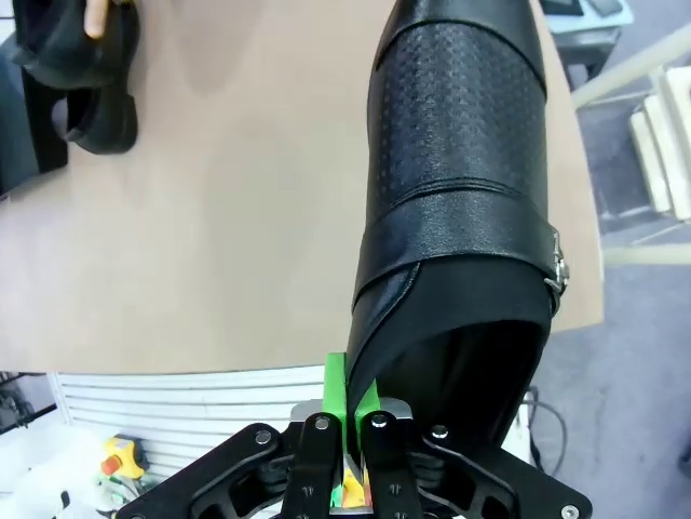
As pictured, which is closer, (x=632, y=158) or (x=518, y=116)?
(x=518, y=116)

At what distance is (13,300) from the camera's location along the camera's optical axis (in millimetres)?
574

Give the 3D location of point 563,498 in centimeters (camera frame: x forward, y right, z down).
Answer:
(6.7, 4.9, 5.2)

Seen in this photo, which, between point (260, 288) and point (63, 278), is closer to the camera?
point (260, 288)

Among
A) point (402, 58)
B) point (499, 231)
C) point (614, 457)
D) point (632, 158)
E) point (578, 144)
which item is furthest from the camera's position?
point (614, 457)

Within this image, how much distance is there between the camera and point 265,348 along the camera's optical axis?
0.44 metres

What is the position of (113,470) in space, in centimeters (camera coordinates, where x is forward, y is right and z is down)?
(62.8, -47.5, 41.7)

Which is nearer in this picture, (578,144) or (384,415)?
(384,415)

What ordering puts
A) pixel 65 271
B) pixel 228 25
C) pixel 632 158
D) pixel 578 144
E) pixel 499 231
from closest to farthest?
1. pixel 499 231
2. pixel 578 144
3. pixel 228 25
4. pixel 65 271
5. pixel 632 158

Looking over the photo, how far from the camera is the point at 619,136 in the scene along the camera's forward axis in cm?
105.2

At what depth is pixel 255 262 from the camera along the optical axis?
1.416ft

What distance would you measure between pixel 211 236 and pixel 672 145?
98.6cm

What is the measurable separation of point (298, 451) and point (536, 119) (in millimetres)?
131

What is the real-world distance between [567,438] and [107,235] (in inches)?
60.16

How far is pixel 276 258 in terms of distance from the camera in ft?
1.39

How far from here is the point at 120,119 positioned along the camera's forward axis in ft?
1.33

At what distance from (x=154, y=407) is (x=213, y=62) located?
62.6 centimetres

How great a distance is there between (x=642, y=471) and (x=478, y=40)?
72.42 inches

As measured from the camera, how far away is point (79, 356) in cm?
53.4

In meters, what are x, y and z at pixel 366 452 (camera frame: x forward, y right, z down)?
(0.092, 0.005, 0.047)

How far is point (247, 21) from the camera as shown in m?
0.39

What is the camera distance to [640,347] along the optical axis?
3.613 feet

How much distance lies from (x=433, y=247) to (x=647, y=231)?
140.2 centimetres
